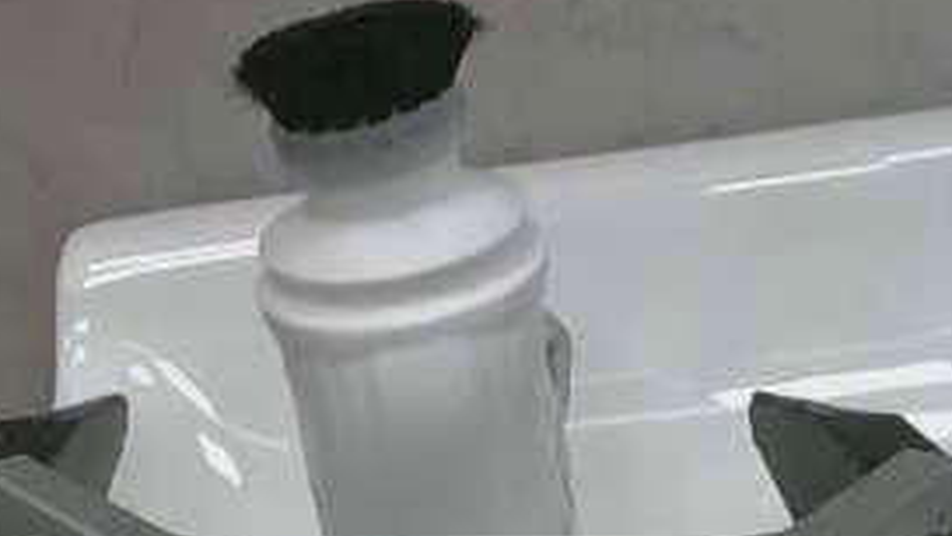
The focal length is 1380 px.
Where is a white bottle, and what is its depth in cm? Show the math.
Pixel: (407, 313)
Opposite edges: (266, 322), (544, 248)
Size in pixels = √((544 - 266)² + (322 - 248)²) = 288 px
Physical size ≈ 3.7 cm
Distance from the camera = focal length × physical size / size in pixels = 1380 × 3.7 / 288 = 17.7 cm
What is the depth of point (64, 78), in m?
0.337
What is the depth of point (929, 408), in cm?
30.4
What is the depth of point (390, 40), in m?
0.173
